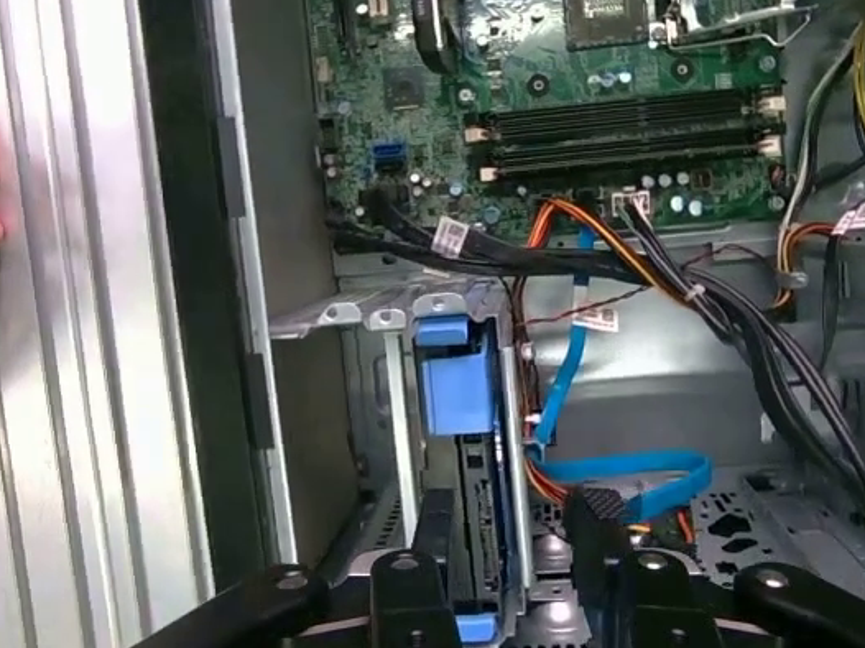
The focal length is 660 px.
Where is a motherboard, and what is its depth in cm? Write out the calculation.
Pixel: (502, 58)
Edges: (311, 52), (778, 52)
Size in pixels = 778 - 311 = 467 px
True size ≈ 24.8 cm
Distance = focal length * true size / size in pixels = 660 * 24.8 / 467 = 35.0 cm
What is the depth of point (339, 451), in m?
0.352
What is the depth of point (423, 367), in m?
0.219
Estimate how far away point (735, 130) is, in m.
0.335
